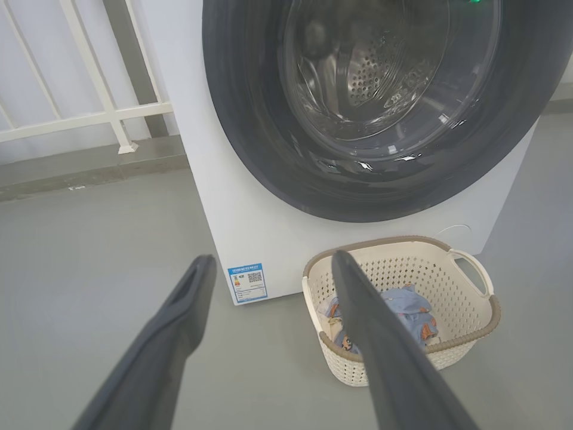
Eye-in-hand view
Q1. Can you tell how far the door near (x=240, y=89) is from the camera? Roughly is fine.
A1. ~349 mm

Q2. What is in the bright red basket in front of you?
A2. The basket is actually cream with a tan rim, and it holds a crumpled light blue patterned cloth.

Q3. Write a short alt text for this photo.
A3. A laundry basket with cloth in it sits on a gray floor in front of a white front-loading washing machine.

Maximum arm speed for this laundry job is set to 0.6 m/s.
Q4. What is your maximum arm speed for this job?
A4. 0.6 m/s

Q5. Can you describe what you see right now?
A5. I see my two gripper fingers above a gray floor, with a cream basket of cloth in front of a white machine with a large round dark-rimmed door, and a white railing to the left.

